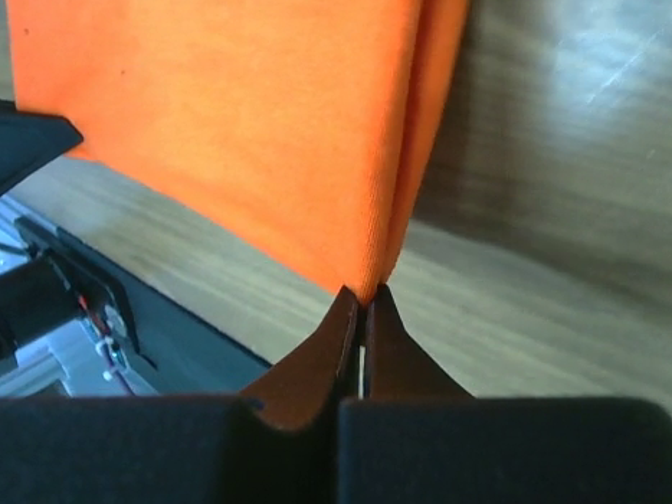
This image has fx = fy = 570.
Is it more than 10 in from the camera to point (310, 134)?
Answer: no
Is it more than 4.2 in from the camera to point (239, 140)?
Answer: yes
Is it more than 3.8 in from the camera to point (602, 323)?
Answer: yes
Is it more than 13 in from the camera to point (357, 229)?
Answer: no
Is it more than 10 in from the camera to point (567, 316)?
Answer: no
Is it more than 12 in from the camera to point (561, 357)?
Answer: no
